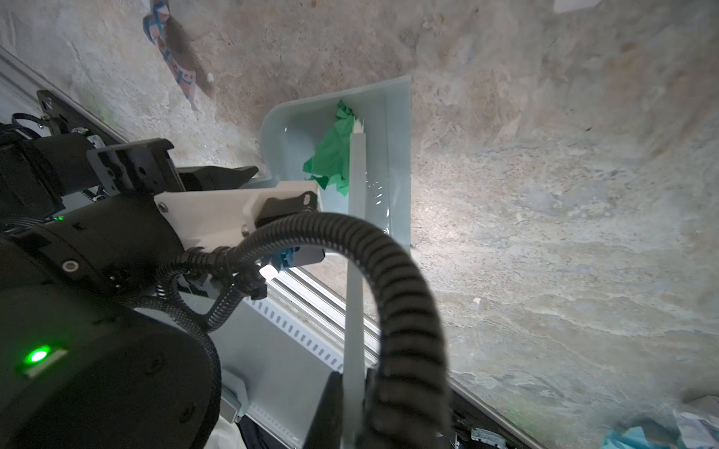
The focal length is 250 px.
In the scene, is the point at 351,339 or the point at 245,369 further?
the point at 245,369

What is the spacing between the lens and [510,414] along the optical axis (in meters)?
0.277

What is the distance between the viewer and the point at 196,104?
0.249 m

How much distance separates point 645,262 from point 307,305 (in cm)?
30.2

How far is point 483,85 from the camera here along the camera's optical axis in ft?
0.501

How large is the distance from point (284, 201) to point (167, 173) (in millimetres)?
87

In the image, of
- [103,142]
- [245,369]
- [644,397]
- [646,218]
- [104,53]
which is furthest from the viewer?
[245,369]

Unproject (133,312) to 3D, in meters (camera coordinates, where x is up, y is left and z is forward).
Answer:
(-0.024, 0.081, 0.095)

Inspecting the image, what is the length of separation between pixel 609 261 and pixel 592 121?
0.089 meters

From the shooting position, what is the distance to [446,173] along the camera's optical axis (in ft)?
0.608

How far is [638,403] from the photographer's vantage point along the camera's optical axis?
210 mm

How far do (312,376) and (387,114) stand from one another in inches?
14.86

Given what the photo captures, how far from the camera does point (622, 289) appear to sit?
175 mm

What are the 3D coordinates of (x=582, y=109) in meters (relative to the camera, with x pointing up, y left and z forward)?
(0.070, -0.132, 0.140)

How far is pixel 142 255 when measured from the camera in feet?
0.500

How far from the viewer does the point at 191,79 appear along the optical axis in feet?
0.773

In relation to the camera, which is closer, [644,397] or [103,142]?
[644,397]
